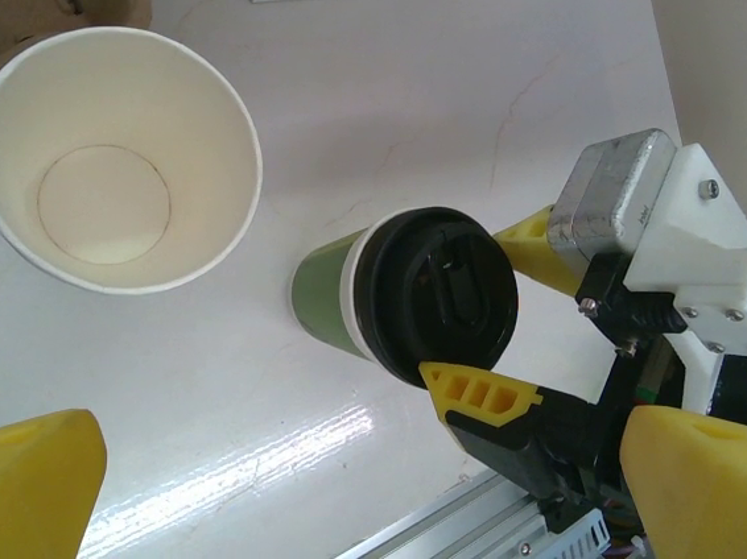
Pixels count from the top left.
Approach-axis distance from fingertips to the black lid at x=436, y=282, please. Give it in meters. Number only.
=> 0.134
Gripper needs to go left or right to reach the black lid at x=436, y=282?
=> right
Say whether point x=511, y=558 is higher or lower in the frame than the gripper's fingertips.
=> lower
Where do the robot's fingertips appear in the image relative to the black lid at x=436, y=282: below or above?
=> below
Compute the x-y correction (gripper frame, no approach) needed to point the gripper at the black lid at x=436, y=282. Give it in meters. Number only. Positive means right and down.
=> [0.035, 0.046]
